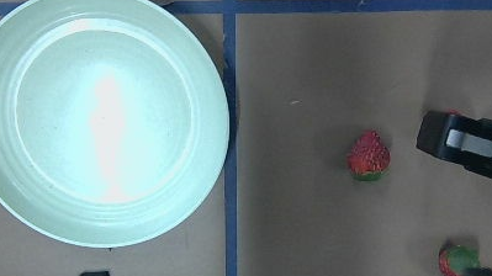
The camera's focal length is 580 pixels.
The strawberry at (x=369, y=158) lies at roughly 17.2 inches from the camera.
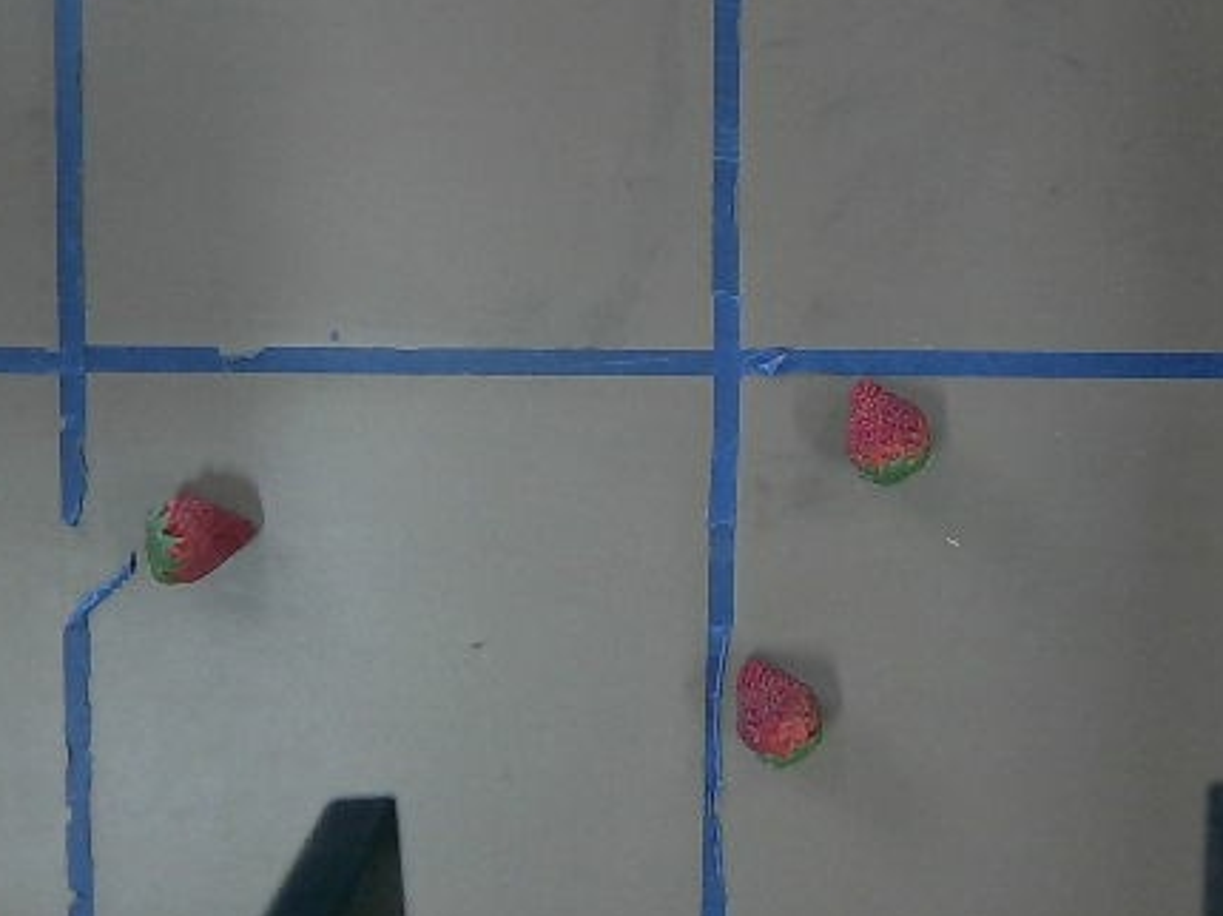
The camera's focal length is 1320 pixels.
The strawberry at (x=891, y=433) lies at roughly 18.8 inches from the camera.
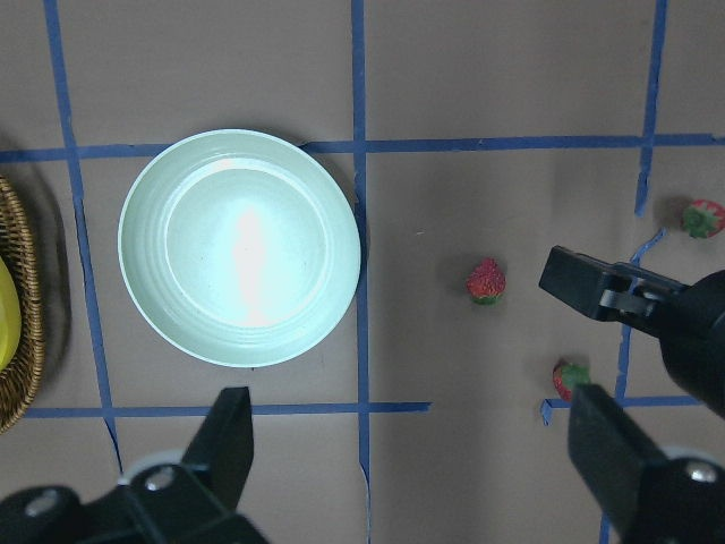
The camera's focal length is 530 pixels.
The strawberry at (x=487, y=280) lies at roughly 17.4 inches from the camera.
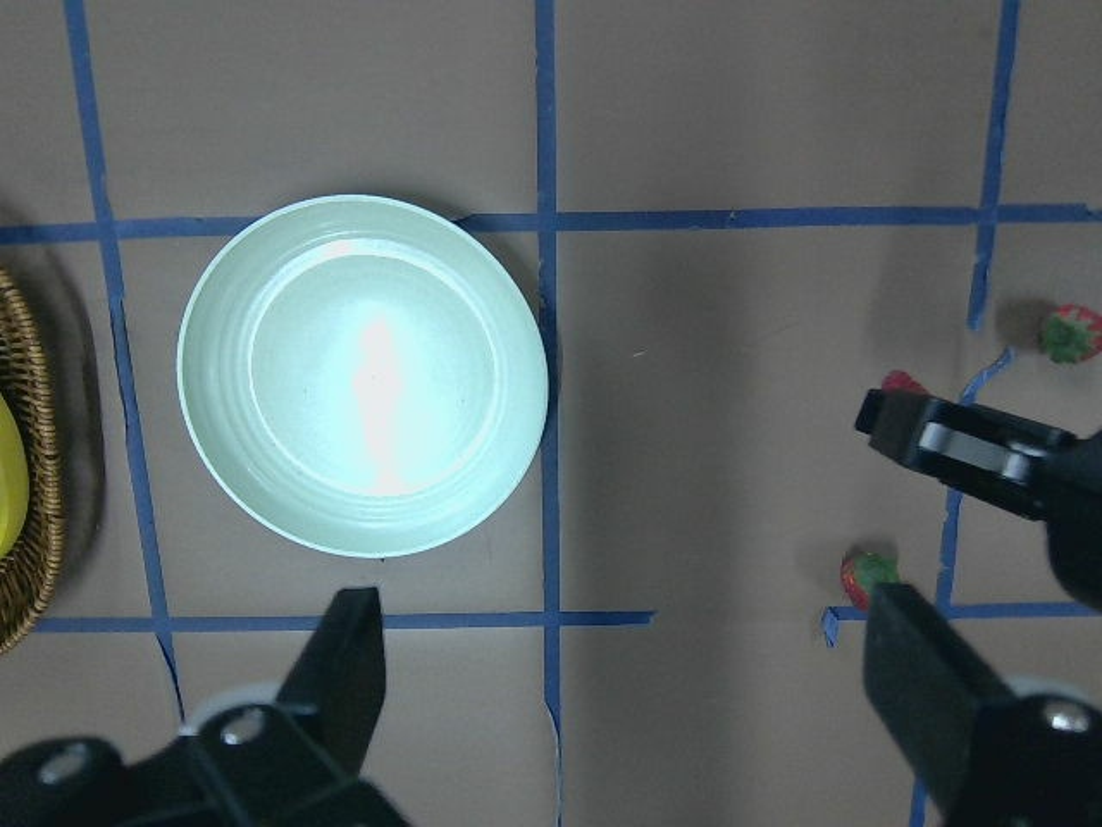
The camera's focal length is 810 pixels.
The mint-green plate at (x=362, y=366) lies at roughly 17.6 inches from the camera.
